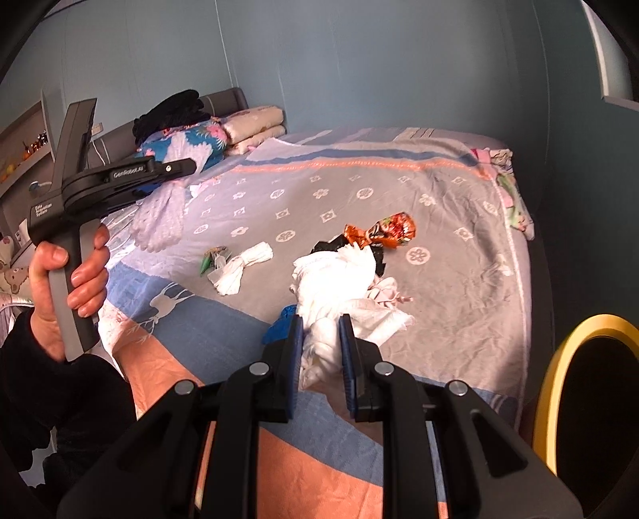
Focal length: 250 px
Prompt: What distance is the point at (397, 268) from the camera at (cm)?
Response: Roughly 39.3 cm

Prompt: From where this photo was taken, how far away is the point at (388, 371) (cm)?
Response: Roughly 7.6 cm

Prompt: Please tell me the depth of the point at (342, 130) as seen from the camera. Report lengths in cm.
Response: Roughly 161.9 cm

